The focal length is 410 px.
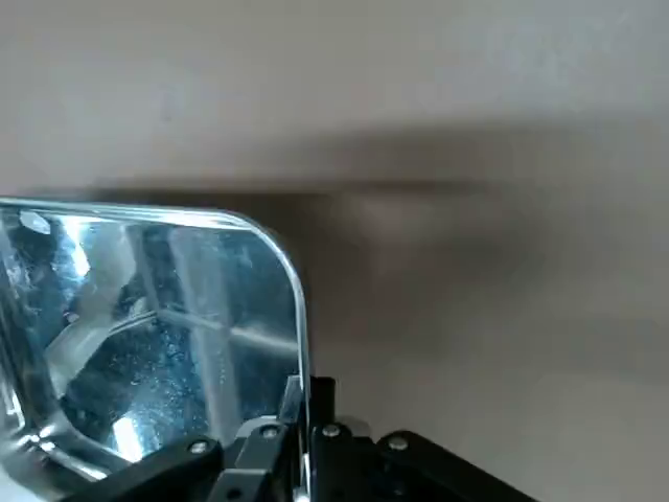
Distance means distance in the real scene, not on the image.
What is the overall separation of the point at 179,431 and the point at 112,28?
22.3cm

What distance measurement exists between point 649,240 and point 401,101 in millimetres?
112

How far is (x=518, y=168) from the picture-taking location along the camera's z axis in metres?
0.164

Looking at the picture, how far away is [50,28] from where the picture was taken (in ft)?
0.743

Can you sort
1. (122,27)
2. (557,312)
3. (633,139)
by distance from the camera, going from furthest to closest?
(122,27)
(557,312)
(633,139)

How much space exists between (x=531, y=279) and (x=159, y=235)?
0.172 m

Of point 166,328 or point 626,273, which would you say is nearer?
point 626,273

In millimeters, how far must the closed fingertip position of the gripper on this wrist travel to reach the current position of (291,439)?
44

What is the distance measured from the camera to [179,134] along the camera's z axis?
0.218m

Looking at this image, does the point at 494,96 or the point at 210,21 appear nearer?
the point at 494,96

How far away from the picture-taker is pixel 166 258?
196 millimetres

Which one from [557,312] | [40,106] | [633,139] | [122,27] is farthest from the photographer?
[40,106]

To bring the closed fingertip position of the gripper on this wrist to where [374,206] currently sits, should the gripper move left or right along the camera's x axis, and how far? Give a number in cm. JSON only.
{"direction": "right", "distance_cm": 2.7}

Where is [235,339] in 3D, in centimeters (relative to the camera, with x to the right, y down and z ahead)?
(-4.9, 4.2, 19.8)

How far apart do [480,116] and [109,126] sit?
205mm

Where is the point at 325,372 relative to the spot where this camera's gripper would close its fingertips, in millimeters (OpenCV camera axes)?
(3, 15, 78)

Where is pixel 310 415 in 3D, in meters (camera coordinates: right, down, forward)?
(-0.008, 0.049, 0.122)

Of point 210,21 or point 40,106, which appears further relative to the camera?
point 40,106

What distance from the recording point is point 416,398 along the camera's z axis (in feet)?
0.714

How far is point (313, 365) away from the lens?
0.237 m

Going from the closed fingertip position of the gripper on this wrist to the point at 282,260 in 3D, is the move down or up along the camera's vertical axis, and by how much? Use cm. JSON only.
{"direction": "up", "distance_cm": 5.2}

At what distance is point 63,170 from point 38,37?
3.02 inches

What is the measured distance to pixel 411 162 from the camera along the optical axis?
0.179 meters

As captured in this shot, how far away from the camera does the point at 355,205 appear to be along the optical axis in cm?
19.5

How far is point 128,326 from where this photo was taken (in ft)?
0.737

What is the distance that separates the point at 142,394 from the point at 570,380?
8.94 inches

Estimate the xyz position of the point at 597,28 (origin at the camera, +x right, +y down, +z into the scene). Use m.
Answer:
(0.091, -0.078, 0.140)
